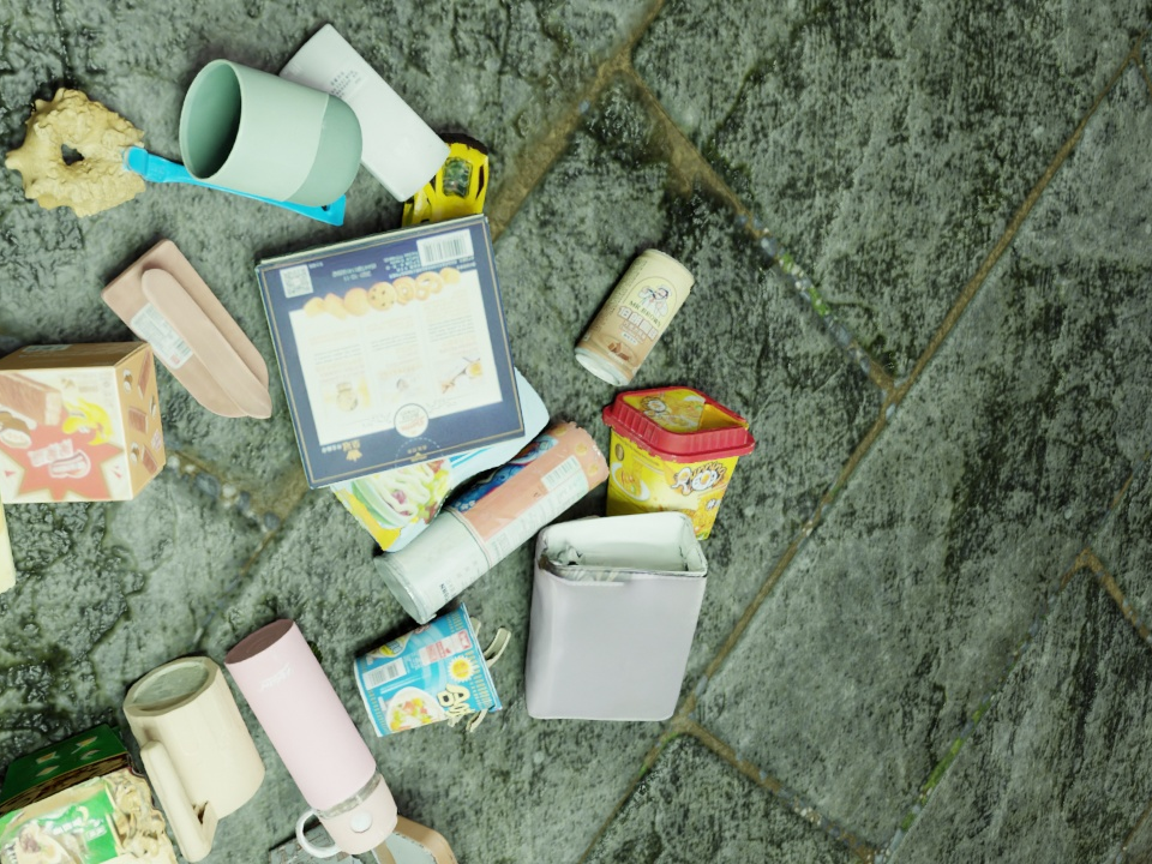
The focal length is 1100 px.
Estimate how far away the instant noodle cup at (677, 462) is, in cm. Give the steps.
Opposite edges: (697, 389), (698, 538)
True size across the view ≈ 13.9 cm
Apparent size = √((698 − 697)² + (538 − 389)²) = 149 px
Depth = focal length × true size / apparent size = 1100 × 13.9 / 149 = 102.6 cm
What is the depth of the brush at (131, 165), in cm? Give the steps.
Opposite edges: (36, 101), (342, 223)
True size across the view ≈ 23.7 cm
Apparent size = √((342 − 36)² + (223 − 101)²) = 329 px
Depth = focal length × true size / apparent size = 1100 × 23.7 / 329 = 79.2 cm
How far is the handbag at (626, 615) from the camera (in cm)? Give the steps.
Opposite edges: (616, 516), (616, 721)
True size across the view ≈ 18.7 cm
Apparent size = 721 − 516 = 205 px
Depth = focal length × true size / apparent size = 1100 × 18.7 / 205 = 100.3 cm
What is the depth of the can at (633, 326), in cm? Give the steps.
Opposite edges: (674, 258), (594, 375)
True size across the view ≈ 12.7 cm
Apparent size = √((674 − 594)² + (375 − 258)²) = 142 px
Depth = focal length × true size / apparent size = 1100 × 12.7 / 142 = 98.4 cm
